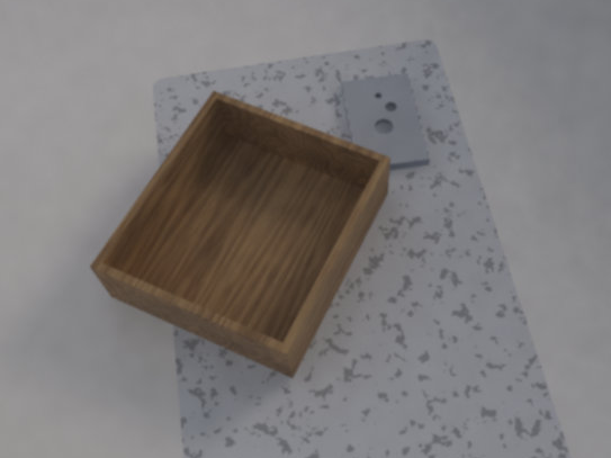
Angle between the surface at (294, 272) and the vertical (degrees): 90
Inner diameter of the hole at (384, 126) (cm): 1.7
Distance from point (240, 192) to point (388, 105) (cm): 16.4
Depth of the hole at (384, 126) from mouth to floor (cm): 0.6
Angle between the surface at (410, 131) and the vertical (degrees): 90
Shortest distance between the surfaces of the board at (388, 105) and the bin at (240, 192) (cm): 0.7
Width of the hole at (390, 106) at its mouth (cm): 1.1
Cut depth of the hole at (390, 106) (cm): 0.6
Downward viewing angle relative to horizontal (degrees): 61
